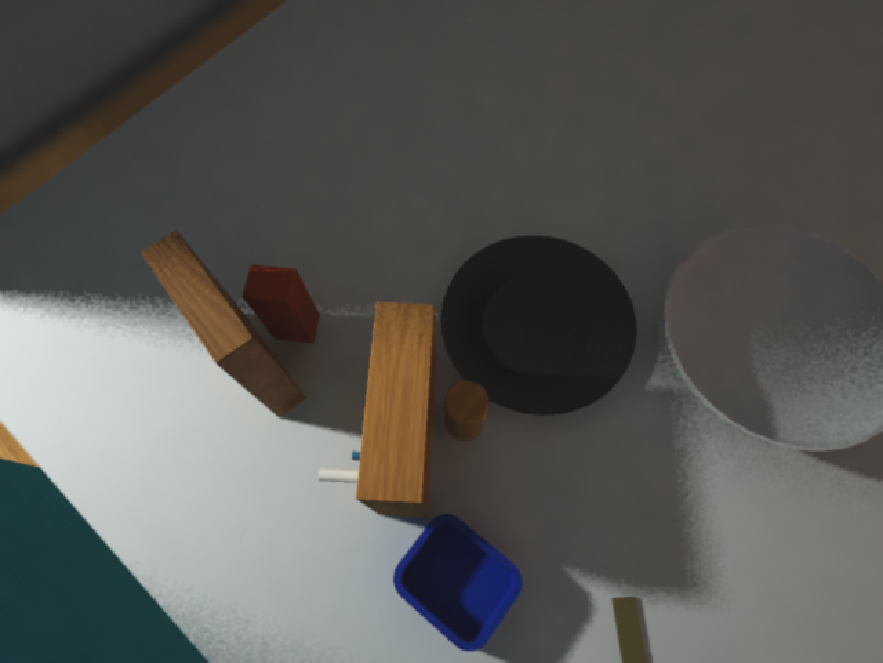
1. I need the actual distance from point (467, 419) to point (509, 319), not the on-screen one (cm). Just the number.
13
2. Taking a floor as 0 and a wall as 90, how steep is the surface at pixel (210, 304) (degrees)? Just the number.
0
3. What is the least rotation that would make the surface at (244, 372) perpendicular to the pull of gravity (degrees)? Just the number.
90
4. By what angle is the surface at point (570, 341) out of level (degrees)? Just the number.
0
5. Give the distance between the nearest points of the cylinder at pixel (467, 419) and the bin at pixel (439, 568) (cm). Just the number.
6
